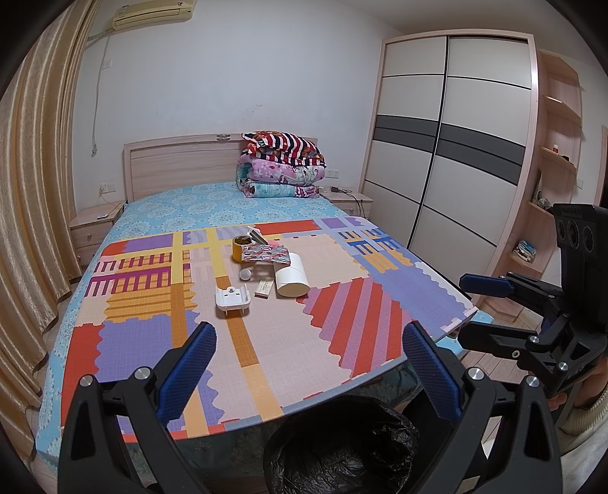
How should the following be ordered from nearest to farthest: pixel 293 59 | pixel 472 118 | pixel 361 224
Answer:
pixel 361 224 < pixel 472 118 < pixel 293 59

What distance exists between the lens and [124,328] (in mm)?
265

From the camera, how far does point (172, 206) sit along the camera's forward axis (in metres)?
1.402

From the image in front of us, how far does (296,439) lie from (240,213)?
4.186 ft

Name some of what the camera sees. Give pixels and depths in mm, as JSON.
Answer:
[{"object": "black bag", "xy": [341, 445], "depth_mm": 380}, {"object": "bed", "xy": [182, 205], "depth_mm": 1416}, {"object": "patterned foam mat", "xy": [266, 334], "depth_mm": 323}]

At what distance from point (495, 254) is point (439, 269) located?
1.894 ft

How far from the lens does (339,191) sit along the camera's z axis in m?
2.331

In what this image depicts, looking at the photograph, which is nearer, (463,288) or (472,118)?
(463,288)

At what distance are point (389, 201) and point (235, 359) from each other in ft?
7.517

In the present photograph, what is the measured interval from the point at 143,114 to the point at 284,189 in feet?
4.659

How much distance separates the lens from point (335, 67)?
1.712 meters

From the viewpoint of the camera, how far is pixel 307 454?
1.151 feet

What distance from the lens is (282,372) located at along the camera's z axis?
274 millimetres

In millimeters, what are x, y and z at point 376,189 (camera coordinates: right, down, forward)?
(720, -767, 2384)

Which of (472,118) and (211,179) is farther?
(211,179)

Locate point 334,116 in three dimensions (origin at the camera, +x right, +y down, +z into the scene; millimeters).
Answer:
(245, -1443, 2011)

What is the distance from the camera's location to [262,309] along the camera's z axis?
367 millimetres

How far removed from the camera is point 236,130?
1.720 metres
